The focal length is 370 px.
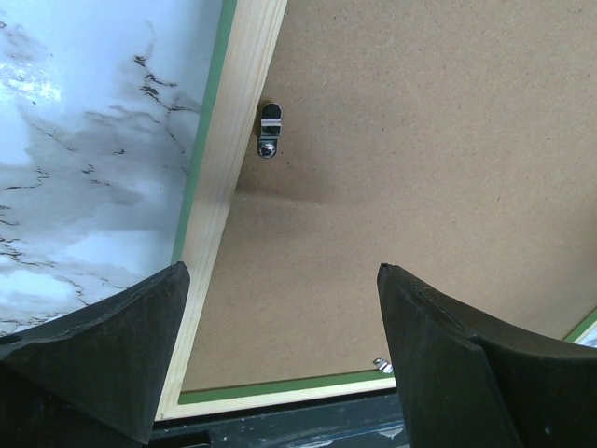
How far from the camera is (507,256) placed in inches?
10.21

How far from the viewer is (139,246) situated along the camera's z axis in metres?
0.17

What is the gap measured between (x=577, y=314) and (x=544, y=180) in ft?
0.71

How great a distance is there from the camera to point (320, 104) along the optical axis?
150mm

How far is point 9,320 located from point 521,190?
0.932 ft

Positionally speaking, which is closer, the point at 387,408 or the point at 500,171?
the point at 500,171

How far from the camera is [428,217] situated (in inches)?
8.27

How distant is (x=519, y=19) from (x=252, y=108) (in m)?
0.12

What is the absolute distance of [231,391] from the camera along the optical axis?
0.24 metres

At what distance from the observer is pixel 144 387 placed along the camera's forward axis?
0.346 feet

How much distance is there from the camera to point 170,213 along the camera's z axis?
162 millimetres

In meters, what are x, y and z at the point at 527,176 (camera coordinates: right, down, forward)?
(0.136, -0.031, 0.217)

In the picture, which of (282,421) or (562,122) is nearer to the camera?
(562,122)

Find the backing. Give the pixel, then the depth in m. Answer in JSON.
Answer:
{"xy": [420, 140], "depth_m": 0.177}

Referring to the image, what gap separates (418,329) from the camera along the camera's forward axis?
101mm

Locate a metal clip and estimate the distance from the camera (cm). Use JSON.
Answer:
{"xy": [270, 129], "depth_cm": 14.6}

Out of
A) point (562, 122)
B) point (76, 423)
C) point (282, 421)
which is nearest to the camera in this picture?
point (76, 423)

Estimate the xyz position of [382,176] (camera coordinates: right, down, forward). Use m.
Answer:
(0.041, -0.026, 0.182)

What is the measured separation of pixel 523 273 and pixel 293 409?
0.22 metres
